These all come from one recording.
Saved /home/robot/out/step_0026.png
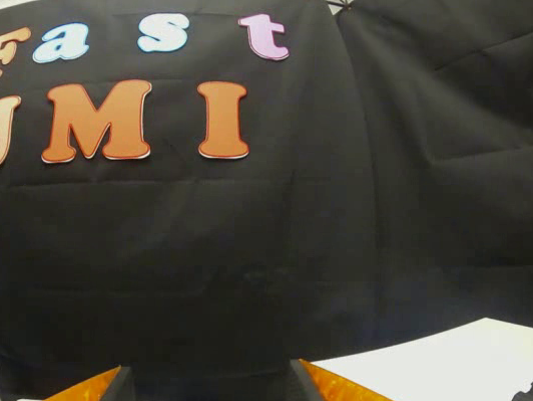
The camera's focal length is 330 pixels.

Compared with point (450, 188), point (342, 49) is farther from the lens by 29.7 cm.
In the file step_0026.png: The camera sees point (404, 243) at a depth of 114.8 cm.
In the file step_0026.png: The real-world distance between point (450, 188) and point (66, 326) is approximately 148.5 cm.
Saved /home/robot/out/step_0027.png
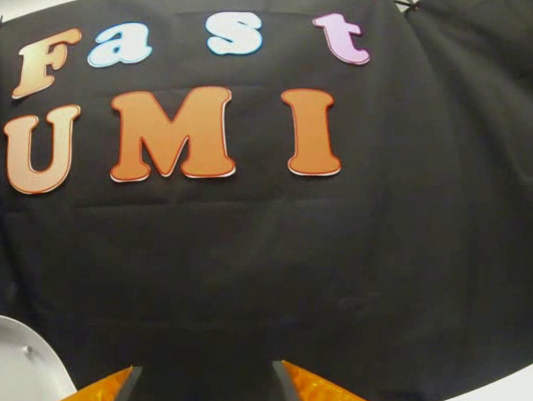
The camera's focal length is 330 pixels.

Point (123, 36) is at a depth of 107.5 cm.
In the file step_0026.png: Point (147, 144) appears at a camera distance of 108.3 cm.
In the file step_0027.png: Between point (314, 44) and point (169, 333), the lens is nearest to point (169, 333).
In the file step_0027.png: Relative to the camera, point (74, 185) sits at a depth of 96.9 cm.
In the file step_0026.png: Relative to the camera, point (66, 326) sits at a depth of 94.7 cm.
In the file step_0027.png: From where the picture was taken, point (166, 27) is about 109.4 cm away.
